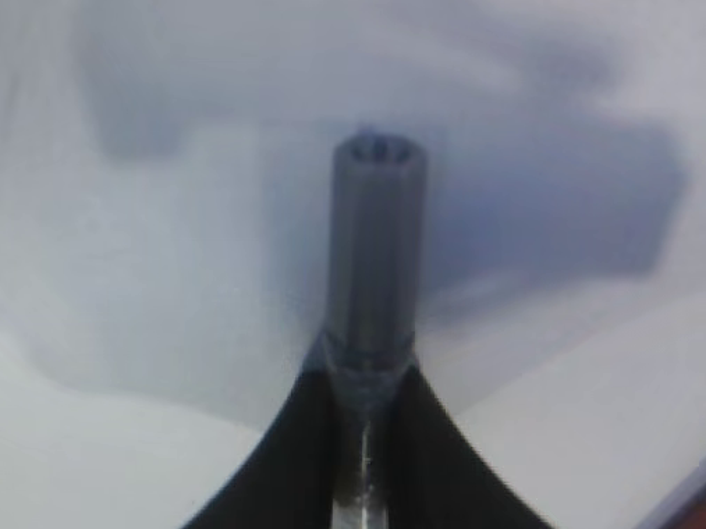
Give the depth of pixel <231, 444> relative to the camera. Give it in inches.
5.1 in
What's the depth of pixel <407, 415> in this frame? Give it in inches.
4.0 in
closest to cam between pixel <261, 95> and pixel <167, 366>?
Pixel <261, 95>
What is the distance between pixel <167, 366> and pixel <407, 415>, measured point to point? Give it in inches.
1.8 in
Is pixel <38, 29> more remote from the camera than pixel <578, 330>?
No
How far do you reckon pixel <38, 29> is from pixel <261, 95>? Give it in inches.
1.2 in
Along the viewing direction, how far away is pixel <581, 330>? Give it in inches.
4.7 in
